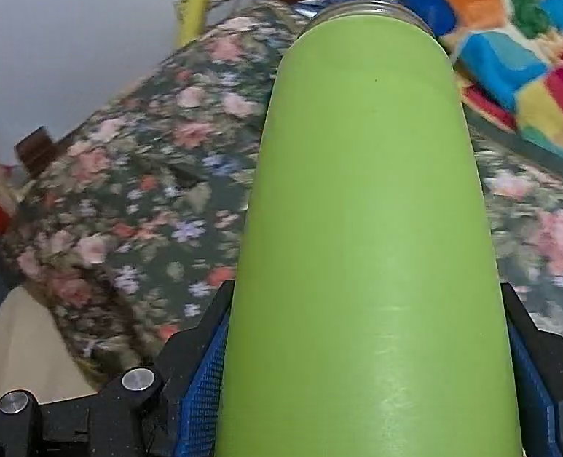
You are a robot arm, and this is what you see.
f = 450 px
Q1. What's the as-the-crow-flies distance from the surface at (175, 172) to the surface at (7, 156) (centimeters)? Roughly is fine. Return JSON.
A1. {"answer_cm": 102}

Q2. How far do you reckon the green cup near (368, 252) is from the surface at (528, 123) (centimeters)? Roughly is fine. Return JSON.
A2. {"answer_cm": 51}

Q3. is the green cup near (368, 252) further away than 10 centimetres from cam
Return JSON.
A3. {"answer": false}

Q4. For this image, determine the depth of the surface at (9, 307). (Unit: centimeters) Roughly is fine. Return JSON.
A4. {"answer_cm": 68}

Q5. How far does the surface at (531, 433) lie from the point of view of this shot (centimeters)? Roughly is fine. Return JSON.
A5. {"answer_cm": 7}

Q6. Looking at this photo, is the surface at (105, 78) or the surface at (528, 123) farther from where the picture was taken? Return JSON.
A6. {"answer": "surface at (105, 78)"}

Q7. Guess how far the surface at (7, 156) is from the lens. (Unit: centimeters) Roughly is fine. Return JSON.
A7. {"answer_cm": 120}

